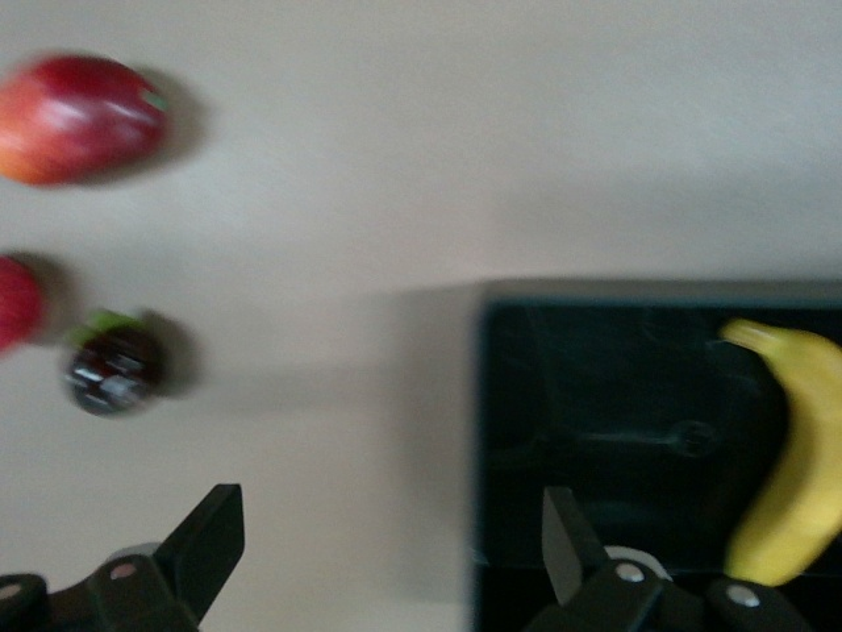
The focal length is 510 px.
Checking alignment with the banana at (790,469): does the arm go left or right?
right
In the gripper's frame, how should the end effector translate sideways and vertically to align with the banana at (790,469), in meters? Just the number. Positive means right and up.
(0.253, -0.051)
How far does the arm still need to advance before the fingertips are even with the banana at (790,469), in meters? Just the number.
0.168
